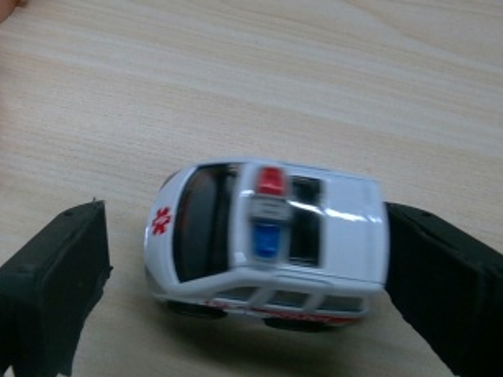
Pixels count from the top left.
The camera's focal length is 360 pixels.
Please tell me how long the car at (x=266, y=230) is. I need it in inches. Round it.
The estimate for the length of the car at (x=266, y=230) is 2 inches.
